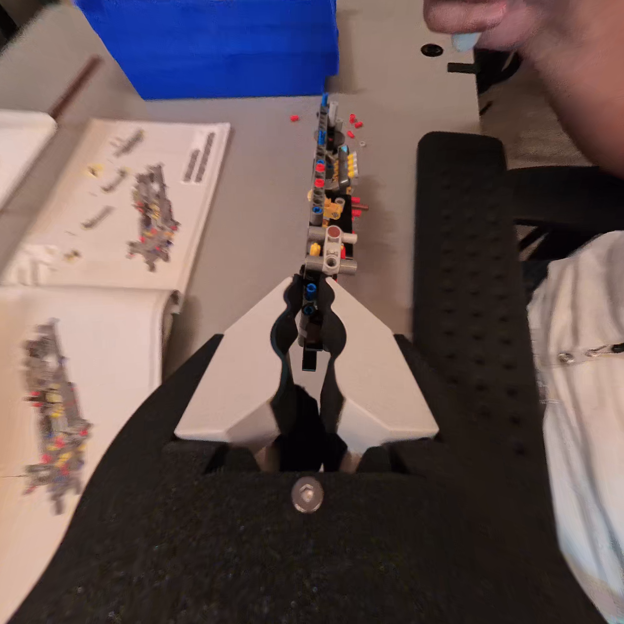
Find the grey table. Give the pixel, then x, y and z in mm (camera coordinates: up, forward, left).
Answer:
[263, 202], at (129, 309, 57)

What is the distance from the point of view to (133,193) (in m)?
0.313

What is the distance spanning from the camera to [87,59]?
41.9cm

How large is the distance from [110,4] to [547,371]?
1.896 feet

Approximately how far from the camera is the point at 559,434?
223mm

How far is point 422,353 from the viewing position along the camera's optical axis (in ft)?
0.747

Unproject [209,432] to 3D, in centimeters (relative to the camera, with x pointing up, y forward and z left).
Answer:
(-2.9, 6.4, 2.5)

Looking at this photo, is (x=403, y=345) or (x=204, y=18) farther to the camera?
(x=204, y=18)

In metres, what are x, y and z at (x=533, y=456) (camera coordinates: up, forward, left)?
(-0.107, 0.193, -0.163)

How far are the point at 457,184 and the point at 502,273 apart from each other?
114 mm

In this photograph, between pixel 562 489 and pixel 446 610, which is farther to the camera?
pixel 562 489

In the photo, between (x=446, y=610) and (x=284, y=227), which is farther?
(x=284, y=227)

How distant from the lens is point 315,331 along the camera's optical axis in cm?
13.8

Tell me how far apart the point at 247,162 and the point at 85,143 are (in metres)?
0.220

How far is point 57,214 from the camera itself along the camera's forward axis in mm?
303

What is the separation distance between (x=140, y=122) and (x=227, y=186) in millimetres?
174

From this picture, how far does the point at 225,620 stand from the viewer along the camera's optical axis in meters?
0.037

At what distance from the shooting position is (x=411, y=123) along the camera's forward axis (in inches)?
13.91
